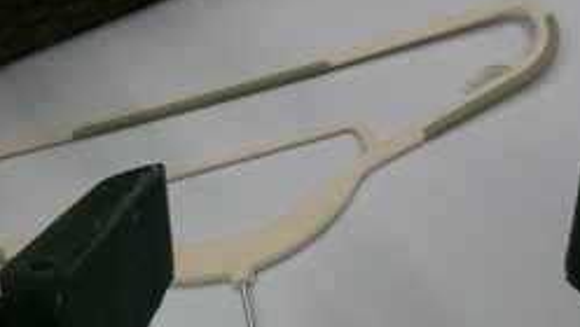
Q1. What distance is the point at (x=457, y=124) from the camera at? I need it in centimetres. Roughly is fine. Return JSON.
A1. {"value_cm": 25}

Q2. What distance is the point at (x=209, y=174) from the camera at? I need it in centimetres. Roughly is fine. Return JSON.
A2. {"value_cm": 25}

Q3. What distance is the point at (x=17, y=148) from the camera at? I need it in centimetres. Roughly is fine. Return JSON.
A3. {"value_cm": 28}

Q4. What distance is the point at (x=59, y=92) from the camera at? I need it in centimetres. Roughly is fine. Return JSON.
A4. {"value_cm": 32}

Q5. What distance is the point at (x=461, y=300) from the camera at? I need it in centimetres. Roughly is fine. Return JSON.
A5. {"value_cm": 19}

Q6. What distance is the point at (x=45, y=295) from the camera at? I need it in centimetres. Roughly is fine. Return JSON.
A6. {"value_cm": 7}

